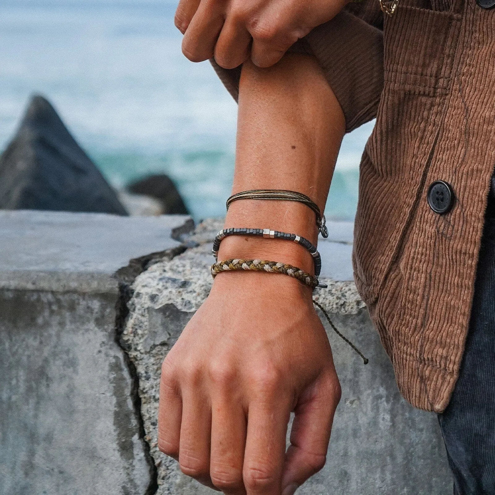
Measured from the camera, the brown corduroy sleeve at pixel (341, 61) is 57.3 centimeters away.
